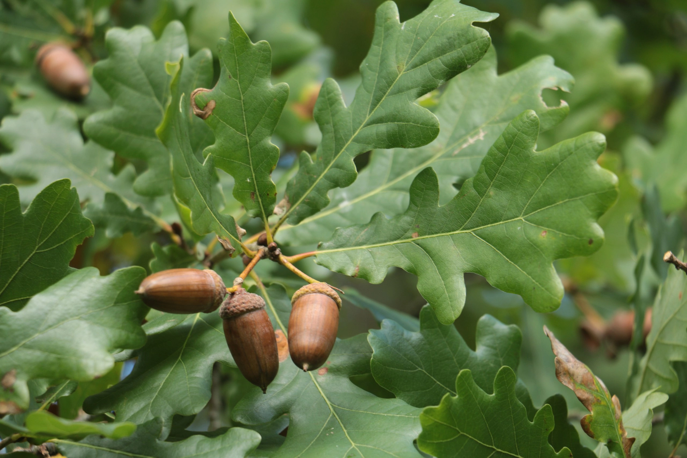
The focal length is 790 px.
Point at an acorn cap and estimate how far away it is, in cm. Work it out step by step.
Pixel: (319, 290)
Opposite edges: (294, 292), (338, 294)
Span in the image = √((338 − 294)² + (294 − 292)²) = 44 px
Real span ≈ 1.4 cm
Distance from the camera = focal length × real span / span in the image = 790 × 1.4 / 44 = 25.1 cm
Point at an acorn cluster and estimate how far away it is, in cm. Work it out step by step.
Pixel: (251, 319)
Opposite edges: (141, 285), (332, 344)
Span in the image = √((332 − 141)² + (344 − 285)²) = 200 px
Real span ≈ 5.9 cm
Distance from the camera = focal length × real span / span in the image = 790 × 5.9 / 200 = 23.3 cm
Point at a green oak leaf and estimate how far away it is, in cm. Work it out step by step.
Pixel: (489, 224)
Opposite edges: (330, 269), (615, 180)
Span in the image = √((615 − 330)² + (269 − 180)²) = 299 px
Real span ≈ 9.1 cm
Distance from the camera = focal length × real span / span in the image = 790 × 9.1 / 299 = 24.0 cm
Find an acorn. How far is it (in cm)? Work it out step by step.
Pixel: (251, 337)
Opposite edges: (237, 290), (266, 392)
Span in the image = √((266 − 237)² + (392 − 290)²) = 106 px
Real span ≈ 3.1 cm
Distance from the camera = focal length × real span / span in the image = 790 × 3.1 / 106 = 23.1 cm
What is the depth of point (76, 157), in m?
0.314
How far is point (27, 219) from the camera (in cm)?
22.9
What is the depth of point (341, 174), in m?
0.258
